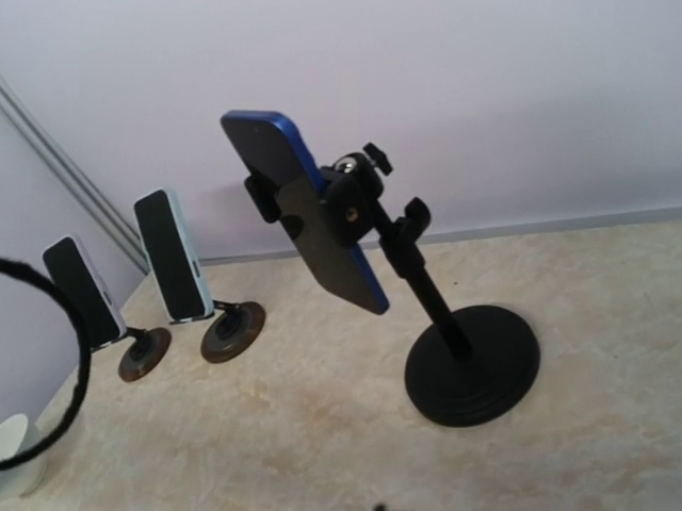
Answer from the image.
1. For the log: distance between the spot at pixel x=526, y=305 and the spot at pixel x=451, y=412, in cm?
12.0 cm
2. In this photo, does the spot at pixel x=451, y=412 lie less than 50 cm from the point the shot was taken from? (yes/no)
Yes
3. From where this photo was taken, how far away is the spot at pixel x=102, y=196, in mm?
915 mm
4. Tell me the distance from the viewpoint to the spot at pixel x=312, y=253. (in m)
0.349 m
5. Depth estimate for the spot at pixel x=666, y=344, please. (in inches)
13.8 in
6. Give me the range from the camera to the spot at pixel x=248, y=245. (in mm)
813 mm
